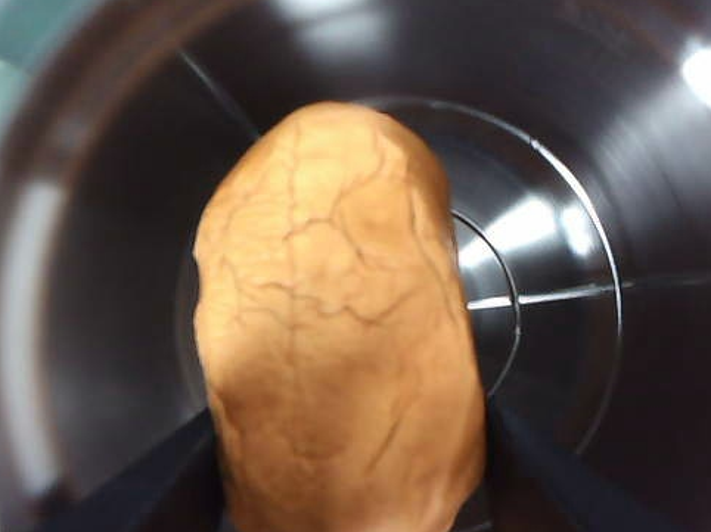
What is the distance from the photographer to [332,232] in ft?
0.36

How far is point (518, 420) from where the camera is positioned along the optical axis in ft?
0.36

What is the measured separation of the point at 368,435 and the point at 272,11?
0.09m

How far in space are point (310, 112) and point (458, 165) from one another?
0.217 ft

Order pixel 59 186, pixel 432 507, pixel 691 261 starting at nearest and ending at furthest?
pixel 432 507 < pixel 59 186 < pixel 691 261

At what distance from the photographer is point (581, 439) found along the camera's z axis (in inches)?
6.82

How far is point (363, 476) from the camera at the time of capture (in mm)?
101

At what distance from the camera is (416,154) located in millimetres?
123

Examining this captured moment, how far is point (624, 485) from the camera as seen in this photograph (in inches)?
6.05

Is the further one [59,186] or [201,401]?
[201,401]

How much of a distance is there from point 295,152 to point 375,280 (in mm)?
29

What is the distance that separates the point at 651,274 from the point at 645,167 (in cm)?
2.8

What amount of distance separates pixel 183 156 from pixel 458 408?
3.22 inches

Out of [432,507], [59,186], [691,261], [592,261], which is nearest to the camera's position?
[432,507]

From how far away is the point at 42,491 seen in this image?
4.73 inches

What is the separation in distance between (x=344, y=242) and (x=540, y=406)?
9.6 centimetres

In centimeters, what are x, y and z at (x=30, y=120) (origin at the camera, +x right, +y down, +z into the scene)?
(-5.8, -2.6, 11.9)

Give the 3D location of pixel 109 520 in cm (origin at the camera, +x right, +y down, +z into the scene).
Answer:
(-3.0, 3.1, 8.1)

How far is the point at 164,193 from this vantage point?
14.6 cm

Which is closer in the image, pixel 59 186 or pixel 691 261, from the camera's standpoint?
pixel 59 186

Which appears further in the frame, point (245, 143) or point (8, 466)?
point (245, 143)

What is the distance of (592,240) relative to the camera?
0.575ft

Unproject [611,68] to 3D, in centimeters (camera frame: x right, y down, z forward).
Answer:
(5.3, -4.1, 13.9)
